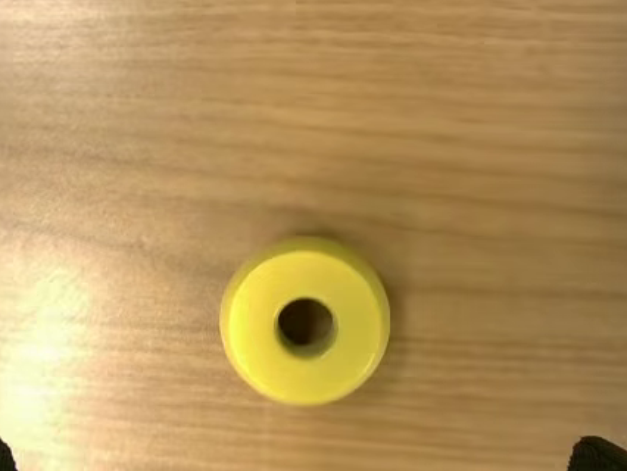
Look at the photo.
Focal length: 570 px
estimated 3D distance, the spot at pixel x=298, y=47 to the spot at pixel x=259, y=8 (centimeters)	1.7
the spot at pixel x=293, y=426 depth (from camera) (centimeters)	17.9
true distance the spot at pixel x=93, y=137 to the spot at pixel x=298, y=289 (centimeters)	8.1
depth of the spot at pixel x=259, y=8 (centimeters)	17.5
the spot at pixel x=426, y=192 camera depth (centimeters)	17.7
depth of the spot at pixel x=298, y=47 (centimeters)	17.6
